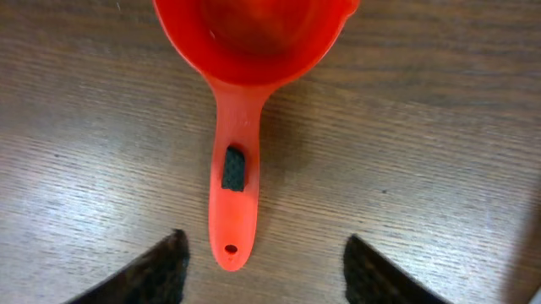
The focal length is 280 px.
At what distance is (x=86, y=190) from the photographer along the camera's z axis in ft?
0.447

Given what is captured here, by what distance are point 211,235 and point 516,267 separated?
0.144 m

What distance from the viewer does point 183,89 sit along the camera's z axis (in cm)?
11.8

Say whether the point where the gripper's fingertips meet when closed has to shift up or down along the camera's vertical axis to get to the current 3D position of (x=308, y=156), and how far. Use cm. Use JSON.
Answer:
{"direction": "up", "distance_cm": 3.2}

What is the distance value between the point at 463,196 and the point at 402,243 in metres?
0.034

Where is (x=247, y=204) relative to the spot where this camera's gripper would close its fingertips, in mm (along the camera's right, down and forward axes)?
(-9, -12, 20)

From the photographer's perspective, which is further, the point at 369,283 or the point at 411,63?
the point at 411,63

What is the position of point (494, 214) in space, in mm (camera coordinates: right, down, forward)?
(101, 28, 122)

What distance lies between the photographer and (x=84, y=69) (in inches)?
4.70

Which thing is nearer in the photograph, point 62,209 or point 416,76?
point 416,76

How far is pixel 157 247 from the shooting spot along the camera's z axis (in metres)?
0.077

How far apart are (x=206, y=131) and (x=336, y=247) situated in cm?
8.3

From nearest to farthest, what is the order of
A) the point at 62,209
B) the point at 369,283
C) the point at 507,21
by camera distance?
the point at 369,283
the point at 507,21
the point at 62,209

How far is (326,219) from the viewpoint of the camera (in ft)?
0.426

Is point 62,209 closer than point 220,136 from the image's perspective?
No

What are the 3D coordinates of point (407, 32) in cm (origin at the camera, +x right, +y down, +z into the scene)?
(5.2, -4.6, 10.4)

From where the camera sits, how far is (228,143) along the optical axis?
0.343 ft

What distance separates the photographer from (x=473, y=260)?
129 millimetres

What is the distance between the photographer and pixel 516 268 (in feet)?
0.422

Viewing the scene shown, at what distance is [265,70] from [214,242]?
79 mm

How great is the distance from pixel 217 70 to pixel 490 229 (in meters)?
0.138

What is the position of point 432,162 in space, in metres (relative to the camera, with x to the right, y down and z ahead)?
(0.070, 0.004, 0.118)

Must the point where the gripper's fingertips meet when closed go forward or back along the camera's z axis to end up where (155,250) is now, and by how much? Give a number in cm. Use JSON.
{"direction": "back", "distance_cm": 1.9}

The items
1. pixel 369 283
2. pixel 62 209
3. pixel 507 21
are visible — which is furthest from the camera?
pixel 62 209

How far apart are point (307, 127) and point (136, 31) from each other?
0.082 m

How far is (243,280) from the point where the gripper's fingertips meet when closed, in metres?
0.061

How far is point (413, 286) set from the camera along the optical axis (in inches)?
2.37
